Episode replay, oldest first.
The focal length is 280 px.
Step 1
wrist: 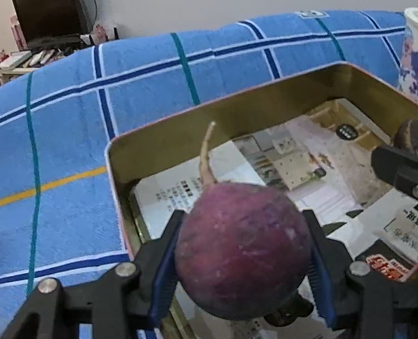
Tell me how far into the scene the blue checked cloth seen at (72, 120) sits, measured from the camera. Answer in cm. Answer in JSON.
{"result_cm": 21.7}

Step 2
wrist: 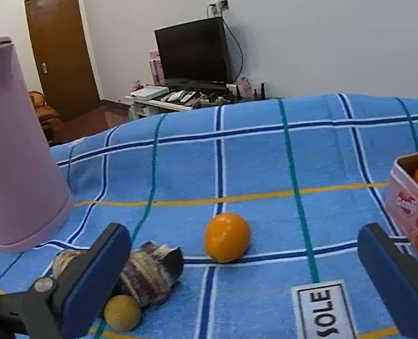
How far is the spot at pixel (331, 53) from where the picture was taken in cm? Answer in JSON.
{"result_cm": 118.8}

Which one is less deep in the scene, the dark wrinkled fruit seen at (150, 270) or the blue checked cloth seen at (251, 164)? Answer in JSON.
{"result": "dark wrinkled fruit"}

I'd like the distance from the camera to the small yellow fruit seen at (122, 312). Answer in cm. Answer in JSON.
{"result_cm": 16.2}

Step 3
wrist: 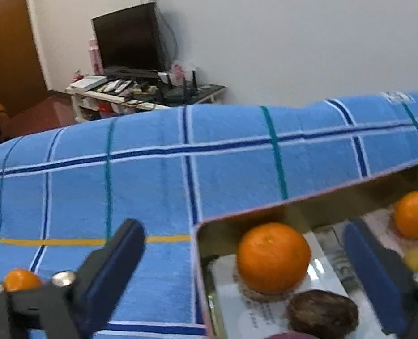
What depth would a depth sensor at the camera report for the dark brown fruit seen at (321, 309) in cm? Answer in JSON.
{"result_cm": 12.0}

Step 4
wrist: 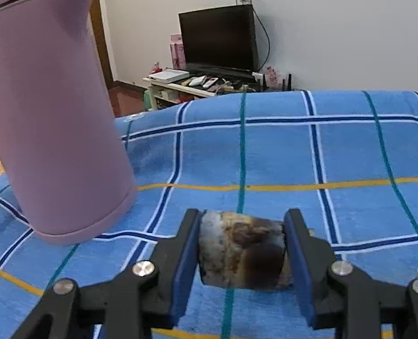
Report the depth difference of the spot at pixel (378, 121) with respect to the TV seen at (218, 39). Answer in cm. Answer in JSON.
{"result_cm": -146.0}

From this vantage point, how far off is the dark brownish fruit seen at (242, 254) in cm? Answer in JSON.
{"result_cm": 10.6}

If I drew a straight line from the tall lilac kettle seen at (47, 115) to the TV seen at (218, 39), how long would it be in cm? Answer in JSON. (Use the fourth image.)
{"result_cm": 176.3}

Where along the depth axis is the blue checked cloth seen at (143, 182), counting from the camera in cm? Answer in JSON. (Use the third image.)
{"result_cm": 24.0}

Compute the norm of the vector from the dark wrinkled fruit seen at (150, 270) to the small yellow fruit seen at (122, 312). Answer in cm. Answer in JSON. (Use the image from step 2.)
{"result_cm": 3.8}

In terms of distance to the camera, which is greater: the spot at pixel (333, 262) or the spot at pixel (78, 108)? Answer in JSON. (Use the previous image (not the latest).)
{"result": "spot at pixel (78, 108)"}

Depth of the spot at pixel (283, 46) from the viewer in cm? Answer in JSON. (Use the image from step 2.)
{"result_cm": 138.8}

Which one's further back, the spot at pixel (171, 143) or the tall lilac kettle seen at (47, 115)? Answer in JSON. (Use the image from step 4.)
{"result": "spot at pixel (171, 143)"}

